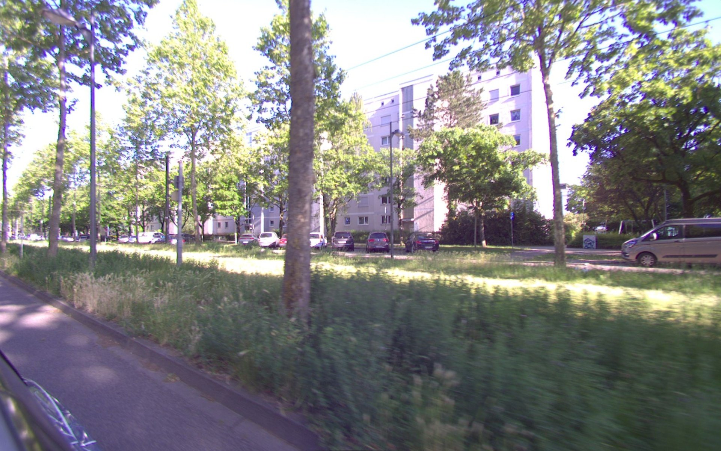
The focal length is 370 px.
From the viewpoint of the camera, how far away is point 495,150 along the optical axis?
2868 cm

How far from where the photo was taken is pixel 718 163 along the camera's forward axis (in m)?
17.3

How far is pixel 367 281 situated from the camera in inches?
397

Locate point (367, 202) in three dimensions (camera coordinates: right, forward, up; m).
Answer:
(1.79, 55.01, 3.10)

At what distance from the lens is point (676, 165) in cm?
1707

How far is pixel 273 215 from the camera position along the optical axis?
68.5m

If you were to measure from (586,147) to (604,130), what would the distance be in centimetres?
391

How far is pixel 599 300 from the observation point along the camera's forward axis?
693 cm

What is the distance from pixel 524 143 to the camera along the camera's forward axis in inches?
1618

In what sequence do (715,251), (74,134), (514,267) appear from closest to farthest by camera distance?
1. (514,267)
2. (715,251)
3. (74,134)

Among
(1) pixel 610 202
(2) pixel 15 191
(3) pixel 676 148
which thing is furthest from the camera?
(2) pixel 15 191

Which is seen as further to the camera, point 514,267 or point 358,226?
point 358,226

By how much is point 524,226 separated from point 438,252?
20.0 metres

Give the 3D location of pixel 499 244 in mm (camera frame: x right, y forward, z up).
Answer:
(13119, 33928, -1751)

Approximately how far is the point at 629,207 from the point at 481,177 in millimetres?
14310

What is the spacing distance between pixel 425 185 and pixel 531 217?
1615cm

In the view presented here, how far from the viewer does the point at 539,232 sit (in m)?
33.5

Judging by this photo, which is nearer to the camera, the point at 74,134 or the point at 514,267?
the point at 514,267

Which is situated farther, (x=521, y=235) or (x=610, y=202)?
(x=521, y=235)

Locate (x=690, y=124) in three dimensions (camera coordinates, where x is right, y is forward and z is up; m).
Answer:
(15.61, 17.45, 4.52)

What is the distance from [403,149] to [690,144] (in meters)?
25.2

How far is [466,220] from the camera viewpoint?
35527 millimetres

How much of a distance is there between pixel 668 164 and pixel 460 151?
11.0 meters
